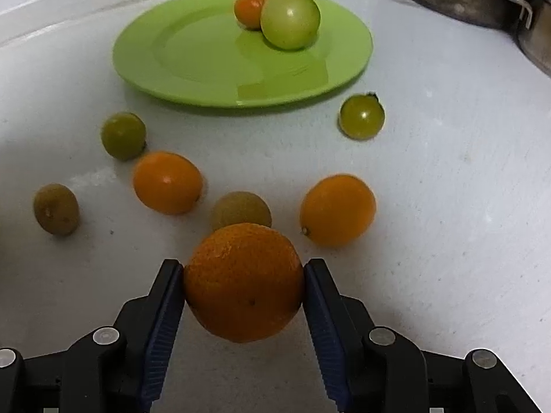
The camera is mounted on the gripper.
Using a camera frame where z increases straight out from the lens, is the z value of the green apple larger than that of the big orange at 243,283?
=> Yes
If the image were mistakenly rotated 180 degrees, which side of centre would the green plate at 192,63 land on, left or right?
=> Right
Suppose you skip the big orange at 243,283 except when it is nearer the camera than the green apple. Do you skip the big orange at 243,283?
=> No
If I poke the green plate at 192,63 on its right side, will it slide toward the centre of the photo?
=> No
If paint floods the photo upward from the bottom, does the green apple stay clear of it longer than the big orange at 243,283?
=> Yes
